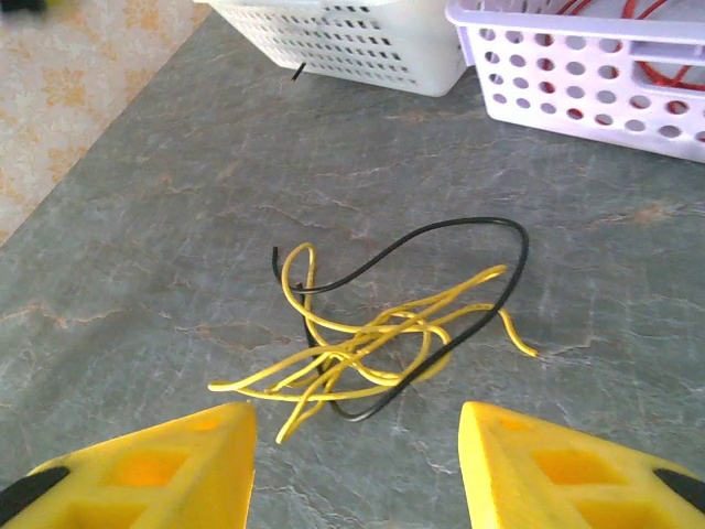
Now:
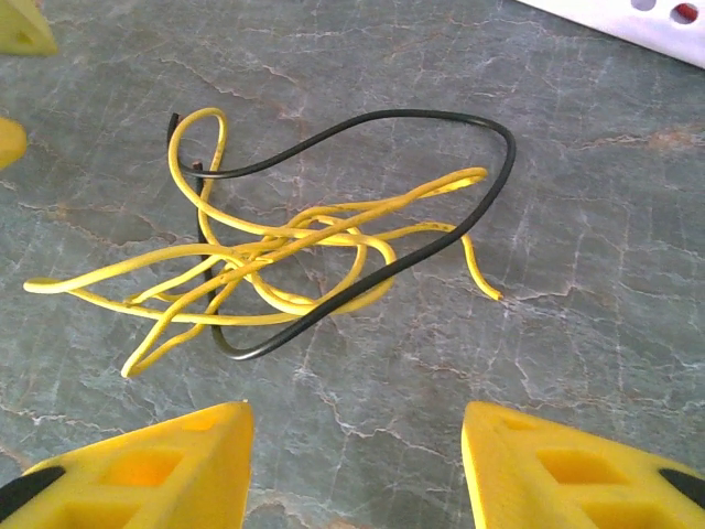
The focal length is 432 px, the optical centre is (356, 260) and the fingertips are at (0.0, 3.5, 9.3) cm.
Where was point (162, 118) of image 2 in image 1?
[266, 251]
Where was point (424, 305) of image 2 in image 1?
[481, 367]
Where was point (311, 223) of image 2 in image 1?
[389, 318]
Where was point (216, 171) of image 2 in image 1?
[313, 287]
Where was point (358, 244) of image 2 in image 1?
[424, 330]
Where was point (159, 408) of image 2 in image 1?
[296, 468]
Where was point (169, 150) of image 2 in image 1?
[279, 277]
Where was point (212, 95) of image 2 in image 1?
[299, 228]
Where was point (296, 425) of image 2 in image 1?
[399, 470]
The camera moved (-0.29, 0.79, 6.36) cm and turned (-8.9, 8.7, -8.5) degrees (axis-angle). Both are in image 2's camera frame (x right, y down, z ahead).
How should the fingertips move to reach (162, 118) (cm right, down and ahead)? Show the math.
Same point in image 1: (266, 251)
Lens distortion: small
With the camera's turn undone = (266, 251) rotated by (8.9, -8.7, 8.5) degrees = (200, 162)
Shift in y = 162 − 118 = 44 px
Pixels from centre = 162 − 260 = -98 px
Depth = (focal length × move down − pixels from centre × move ahead) / shift = (432 × 0.79 − (-98) × 6.36) / 44 = (341.28 − (-623.28)) / 44 = 964.56 / 44 = 21.9 cm
Right of the camera ≈ -10.0 cm
Down from the camera ≈ -7.3 cm
From the fingertips = (right, down, depth) − fingertips = (-10.0, -7.3, 21.9) − (0.0, 3.5, 9.3) = (-10.0, -10.8, 12.6) cm
Between the fingers? no
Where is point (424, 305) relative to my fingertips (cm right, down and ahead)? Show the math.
Same point in image 1: (481, 367)
Lens distortion: small
With the camera's turn undone = (481, 367) rotated by (8.9, -8.7, 8.5) degrees = (399, 307)
Shift in x = 399 − 424 = -25 px
Pixels from centre = 399 − 356 = 43 px
Depth = (focal length × move right − pixels from centre × move ahead) / shift = (432 × (-0.29) − 43 × 6.36) / (-25) = (-125.28 − 273.48) / (-25) = -398.76 / (-25) = 16.0 cm
Right of the camera = (x − centre x) × depth / focal length = (424 − 356) × 16.0 / 432 = 2.5 cm
Down from the camera = (y − centre y) × depth / focal length = (305 − 260) × 16.0 / 432 = 1.7 cm
From the fingertips = (right, down, depth) − fingertips = (2.5, 1.7, 16.0) − (0.0, 3.5, 9.3) = (2.5, -1.8, 6.7) cm
Between the fingers? no
